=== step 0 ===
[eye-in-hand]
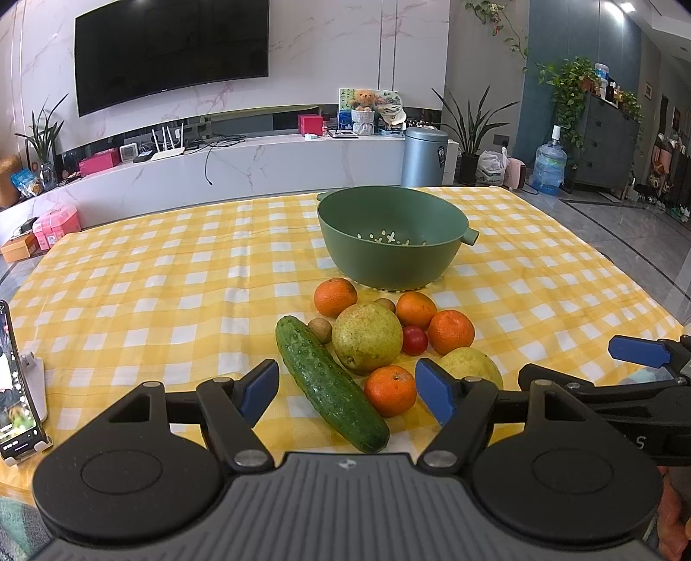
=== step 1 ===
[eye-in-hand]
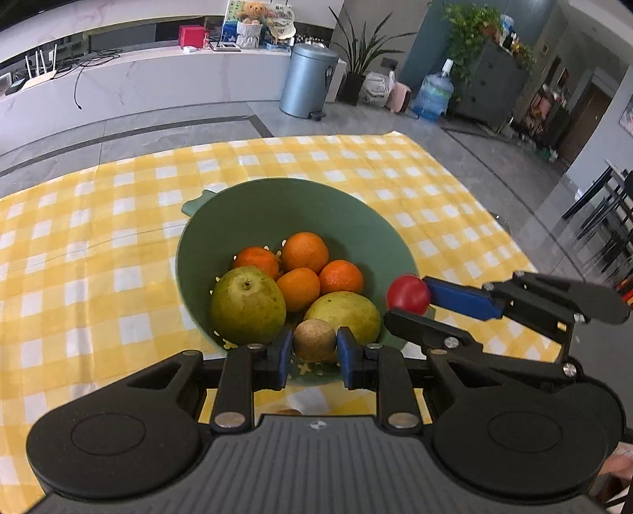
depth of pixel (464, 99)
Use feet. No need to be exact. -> 7
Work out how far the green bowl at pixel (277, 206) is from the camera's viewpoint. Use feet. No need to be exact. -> 1
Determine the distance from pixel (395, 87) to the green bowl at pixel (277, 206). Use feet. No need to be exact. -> 7
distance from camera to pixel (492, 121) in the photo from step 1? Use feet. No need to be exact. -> 9
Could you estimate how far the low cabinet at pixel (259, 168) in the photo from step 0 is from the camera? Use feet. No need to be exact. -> 5
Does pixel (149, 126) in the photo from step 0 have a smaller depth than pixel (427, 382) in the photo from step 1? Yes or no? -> no
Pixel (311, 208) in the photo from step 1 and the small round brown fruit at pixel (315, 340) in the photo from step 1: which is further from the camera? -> pixel (311, 208) in the photo from step 1
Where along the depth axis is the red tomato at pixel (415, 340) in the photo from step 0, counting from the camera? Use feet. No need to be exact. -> 1
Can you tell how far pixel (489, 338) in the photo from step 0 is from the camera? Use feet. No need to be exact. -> 1
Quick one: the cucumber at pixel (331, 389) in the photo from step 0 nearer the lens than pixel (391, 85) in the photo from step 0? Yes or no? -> yes
